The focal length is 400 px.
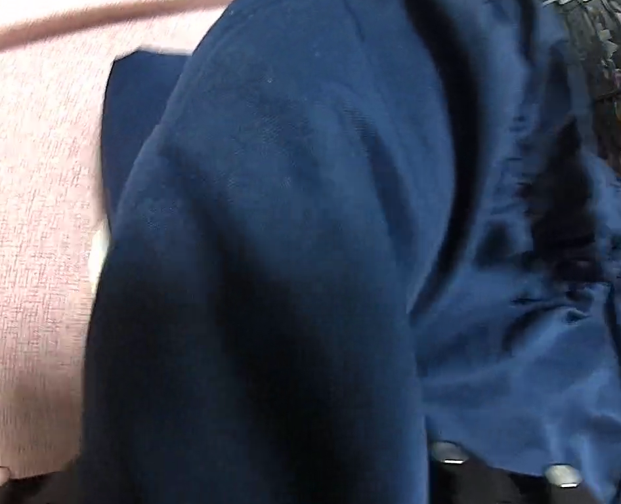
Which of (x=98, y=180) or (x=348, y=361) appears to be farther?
(x=98, y=180)

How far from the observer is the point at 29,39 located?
0.13 metres

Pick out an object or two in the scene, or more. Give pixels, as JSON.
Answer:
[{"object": "navy blue garment", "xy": [314, 224]}]

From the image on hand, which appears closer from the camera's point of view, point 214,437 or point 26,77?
point 214,437

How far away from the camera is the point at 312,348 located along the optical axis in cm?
6.6

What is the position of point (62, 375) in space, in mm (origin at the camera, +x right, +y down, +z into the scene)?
(-87, 43, 119)

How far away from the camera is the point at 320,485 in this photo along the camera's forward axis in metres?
0.06

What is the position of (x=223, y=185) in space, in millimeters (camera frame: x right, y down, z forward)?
(-15, -12, 71)

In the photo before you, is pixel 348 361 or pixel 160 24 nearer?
pixel 348 361

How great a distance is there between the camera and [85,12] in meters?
0.14

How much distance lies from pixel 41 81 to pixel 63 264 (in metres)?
0.08

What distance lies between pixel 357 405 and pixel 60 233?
121 mm

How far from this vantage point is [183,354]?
0.06m

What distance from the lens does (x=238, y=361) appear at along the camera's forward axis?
0.07m

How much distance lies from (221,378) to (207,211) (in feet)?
0.10

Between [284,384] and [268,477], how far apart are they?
0.054ft

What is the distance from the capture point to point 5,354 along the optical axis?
0.11m

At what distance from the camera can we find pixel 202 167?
7.2 centimetres
